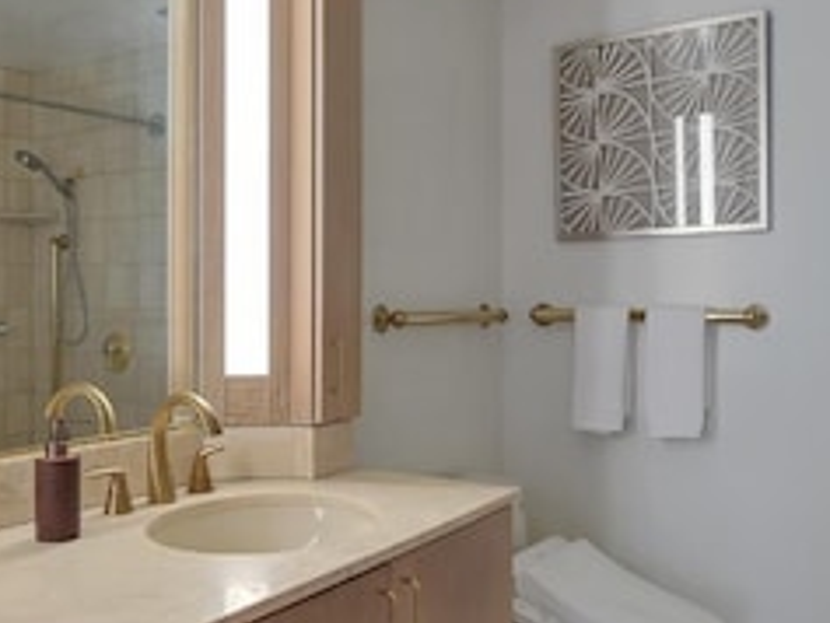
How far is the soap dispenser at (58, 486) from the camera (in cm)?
135.4
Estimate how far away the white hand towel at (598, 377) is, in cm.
249.4
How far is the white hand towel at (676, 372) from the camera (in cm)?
239.5
